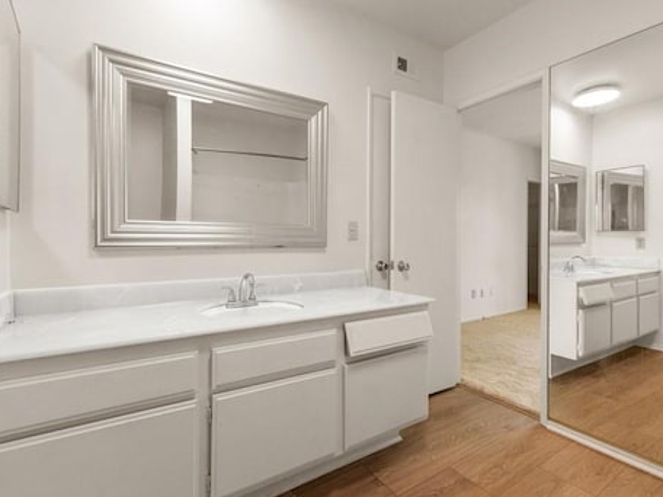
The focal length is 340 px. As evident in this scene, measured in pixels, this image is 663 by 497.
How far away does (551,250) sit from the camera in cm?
215

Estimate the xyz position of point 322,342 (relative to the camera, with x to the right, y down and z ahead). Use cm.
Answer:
(-4, 41, 153)

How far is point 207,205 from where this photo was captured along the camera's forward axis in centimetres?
184

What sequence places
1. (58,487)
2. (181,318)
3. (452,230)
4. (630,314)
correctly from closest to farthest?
(58,487), (181,318), (630,314), (452,230)

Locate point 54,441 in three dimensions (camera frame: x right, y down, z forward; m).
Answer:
(-0.83, 0.58, 1.04)

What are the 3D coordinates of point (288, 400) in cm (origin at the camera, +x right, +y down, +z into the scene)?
(-18, 63, 145)

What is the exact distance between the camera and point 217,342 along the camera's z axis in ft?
4.28

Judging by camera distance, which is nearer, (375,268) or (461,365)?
(375,268)

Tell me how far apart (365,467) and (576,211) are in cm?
187

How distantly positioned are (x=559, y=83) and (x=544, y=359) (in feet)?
5.64

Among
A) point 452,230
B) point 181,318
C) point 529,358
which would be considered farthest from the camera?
point 529,358

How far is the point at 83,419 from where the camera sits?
1.09 meters

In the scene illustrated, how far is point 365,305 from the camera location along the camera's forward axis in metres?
1.72

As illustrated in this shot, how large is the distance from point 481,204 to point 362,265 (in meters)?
3.06

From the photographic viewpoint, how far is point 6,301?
1.33 metres

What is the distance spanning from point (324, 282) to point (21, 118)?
1676 mm

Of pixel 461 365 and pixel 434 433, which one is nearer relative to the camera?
pixel 434 433

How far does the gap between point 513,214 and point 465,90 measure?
9.88ft

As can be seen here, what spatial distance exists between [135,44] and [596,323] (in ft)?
9.66

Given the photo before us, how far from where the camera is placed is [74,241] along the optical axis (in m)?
1.52

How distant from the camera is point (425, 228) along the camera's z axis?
2.52 metres

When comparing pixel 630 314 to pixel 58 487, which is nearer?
pixel 58 487

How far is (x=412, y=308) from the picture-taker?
1.84 m
